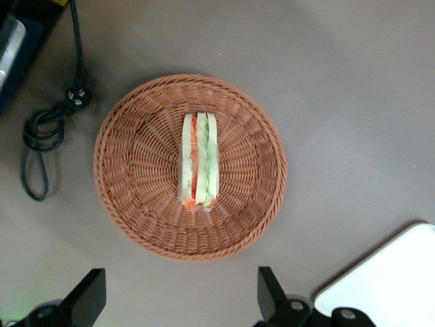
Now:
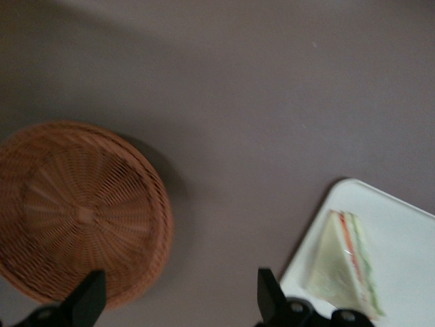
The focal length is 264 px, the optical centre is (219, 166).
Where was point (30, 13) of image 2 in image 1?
out of view
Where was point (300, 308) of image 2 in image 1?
on the gripper
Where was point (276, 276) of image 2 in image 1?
[330, 283]
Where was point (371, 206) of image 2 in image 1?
out of view
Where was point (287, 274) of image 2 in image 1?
[340, 284]
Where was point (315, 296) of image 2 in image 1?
hidden
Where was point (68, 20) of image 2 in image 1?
out of view
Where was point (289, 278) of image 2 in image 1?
[340, 289]
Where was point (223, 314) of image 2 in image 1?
hidden
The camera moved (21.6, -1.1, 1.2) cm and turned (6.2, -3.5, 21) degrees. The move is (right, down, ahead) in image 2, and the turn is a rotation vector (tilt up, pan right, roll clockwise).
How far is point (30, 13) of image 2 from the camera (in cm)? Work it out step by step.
Same point in image 1: out of view, so can't triangulate
Estimated depth ≈ 39.5 cm
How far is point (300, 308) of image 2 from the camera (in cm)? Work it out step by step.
Same point in image 1: it moves with the camera, so can't triangulate
Estimated depth ≈ 10.1 cm
